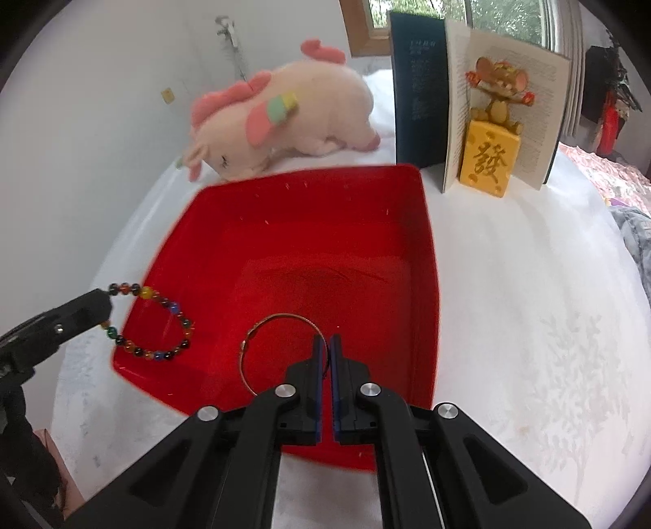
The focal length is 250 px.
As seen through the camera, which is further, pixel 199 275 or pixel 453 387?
pixel 199 275

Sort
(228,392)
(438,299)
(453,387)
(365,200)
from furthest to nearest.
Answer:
(365,200) → (228,392) → (453,387) → (438,299)

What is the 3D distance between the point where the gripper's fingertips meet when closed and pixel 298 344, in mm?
81

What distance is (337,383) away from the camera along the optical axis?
0.279ft

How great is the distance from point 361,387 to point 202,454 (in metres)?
0.06

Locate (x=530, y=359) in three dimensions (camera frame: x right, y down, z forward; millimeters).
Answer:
(170, 68, 146)

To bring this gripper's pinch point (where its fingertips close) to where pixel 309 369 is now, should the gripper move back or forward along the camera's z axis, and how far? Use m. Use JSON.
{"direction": "back", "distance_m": 0.035}

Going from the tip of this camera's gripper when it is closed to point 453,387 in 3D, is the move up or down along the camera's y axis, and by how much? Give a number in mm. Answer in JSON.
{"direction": "down", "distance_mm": 46}

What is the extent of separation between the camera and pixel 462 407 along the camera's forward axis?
145 mm

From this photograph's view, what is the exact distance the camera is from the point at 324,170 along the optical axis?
0.23 m

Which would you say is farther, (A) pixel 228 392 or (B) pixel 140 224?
(B) pixel 140 224

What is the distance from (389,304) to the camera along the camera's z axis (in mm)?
206

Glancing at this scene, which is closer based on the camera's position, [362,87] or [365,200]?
[365,200]

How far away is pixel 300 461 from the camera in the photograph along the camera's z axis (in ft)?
0.49

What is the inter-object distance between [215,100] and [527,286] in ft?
1.44

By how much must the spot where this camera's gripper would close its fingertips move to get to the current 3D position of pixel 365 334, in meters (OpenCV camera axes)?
(0.032, 0.010, 0.068)

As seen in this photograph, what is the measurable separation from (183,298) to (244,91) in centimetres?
28.7

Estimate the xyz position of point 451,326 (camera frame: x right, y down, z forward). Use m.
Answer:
(0.104, 0.040, 0.182)

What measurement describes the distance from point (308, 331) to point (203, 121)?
0.33 m

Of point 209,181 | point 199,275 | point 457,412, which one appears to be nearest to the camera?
point 457,412

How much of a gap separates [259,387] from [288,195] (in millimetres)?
194

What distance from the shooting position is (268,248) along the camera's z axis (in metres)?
0.28

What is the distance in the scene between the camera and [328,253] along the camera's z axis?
0.829 ft

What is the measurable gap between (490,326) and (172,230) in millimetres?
323

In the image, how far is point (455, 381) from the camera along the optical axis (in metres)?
0.16

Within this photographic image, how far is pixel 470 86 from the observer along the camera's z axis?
18.4 centimetres

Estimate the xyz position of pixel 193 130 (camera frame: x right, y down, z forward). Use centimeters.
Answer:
(-19.9, -22.3, 29.4)
